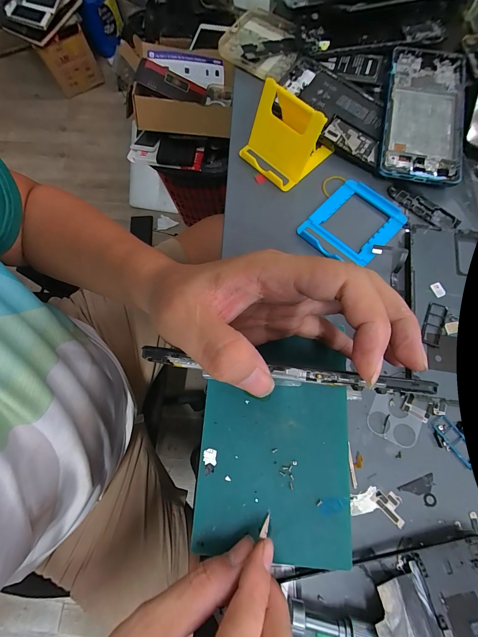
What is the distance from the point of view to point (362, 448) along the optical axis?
0.21 m

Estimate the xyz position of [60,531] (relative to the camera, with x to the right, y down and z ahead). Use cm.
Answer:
(-21.0, 25.1, 31.9)

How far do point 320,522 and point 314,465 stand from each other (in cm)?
3.5

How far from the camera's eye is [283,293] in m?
0.15

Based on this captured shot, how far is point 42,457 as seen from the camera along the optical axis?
0.26m

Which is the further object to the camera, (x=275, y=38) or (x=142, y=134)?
(x=142, y=134)

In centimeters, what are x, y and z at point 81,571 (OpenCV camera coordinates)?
(-21.7, 34.8, 37.2)

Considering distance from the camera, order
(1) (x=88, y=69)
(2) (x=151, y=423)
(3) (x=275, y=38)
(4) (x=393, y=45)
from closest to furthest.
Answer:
(4) (x=393, y=45) → (3) (x=275, y=38) → (2) (x=151, y=423) → (1) (x=88, y=69)

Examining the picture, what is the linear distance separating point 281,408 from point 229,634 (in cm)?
11.9

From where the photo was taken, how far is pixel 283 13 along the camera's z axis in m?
0.32

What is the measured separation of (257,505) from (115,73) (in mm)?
1785

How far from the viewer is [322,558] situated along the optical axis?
17.8 centimetres

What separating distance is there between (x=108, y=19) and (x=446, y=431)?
1966 millimetres

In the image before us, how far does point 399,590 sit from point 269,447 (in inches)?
4.81

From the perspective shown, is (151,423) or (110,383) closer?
(110,383)

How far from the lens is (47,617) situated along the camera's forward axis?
2.494 feet

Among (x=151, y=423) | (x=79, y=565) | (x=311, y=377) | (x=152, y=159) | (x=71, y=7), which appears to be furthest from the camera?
(x=71, y=7)

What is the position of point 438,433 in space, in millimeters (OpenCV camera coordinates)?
(154, 89, 210)

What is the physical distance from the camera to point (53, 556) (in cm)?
38.2

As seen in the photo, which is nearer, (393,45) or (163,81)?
(393,45)

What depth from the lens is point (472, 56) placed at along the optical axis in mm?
290

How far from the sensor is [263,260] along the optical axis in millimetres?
147

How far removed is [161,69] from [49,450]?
92.1 cm
